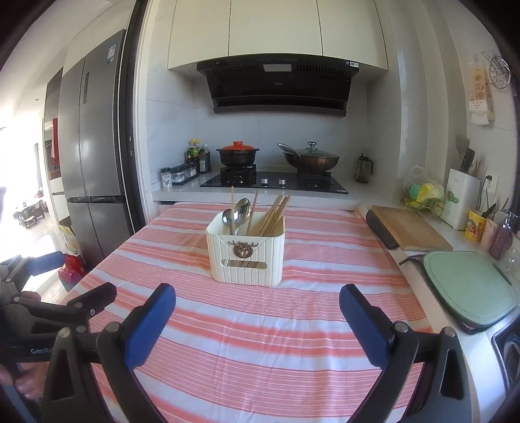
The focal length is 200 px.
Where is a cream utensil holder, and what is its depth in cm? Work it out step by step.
Position in the image: (240, 259)
Endpoints: (208, 247), (283, 251)
Size in the image = √((283 - 208)² + (251 - 247)²) = 75 px
True size ≈ 15.5 cm
Distance from the camera = focal length · true size / size in the image = 200 · 15.5 / 75 = 41.3 cm
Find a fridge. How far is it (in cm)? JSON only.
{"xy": [93, 150], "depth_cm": 84.3}
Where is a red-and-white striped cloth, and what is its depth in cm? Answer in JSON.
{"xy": [237, 353], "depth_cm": 27.8}
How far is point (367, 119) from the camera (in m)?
1.11
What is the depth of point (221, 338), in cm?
30.3
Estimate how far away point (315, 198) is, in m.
0.84
